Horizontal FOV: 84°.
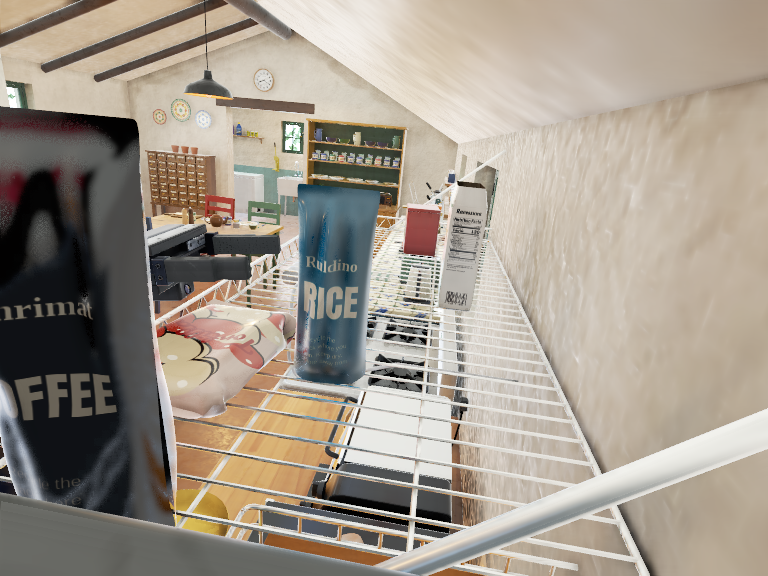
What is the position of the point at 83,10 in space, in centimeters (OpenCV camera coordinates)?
(-279.2, -257.8, 394.2)

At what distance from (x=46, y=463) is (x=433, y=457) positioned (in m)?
0.829

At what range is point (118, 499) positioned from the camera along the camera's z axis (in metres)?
0.231

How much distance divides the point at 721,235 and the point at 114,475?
1.203 ft

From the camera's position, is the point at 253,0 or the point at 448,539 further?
the point at 253,0

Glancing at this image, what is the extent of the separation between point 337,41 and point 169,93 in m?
5.323

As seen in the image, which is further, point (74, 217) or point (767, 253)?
point (767, 253)

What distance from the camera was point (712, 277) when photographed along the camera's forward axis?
0.828 feet

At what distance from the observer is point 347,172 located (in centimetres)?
631.1

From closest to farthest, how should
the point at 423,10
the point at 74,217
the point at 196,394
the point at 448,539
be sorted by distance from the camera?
the point at 448,539 → the point at 74,217 → the point at 196,394 → the point at 423,10

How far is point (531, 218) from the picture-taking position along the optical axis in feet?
2.476

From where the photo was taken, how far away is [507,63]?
53.0 cm

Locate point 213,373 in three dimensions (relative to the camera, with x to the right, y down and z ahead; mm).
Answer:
(-154, 77, 384)

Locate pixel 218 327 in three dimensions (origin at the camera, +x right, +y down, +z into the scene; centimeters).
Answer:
(-18.4, 4.4, 47.1)

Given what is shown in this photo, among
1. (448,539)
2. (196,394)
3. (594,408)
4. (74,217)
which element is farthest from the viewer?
(594,408)

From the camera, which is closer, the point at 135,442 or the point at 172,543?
the point at 172,543

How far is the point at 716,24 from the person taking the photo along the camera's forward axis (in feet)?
0.707

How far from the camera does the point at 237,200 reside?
911.1 cm

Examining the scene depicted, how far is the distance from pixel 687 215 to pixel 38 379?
0.390 m

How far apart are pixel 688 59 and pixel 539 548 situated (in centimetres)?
49.8

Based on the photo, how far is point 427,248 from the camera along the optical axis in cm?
98.8

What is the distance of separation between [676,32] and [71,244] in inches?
13.34

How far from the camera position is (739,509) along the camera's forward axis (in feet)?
0.689
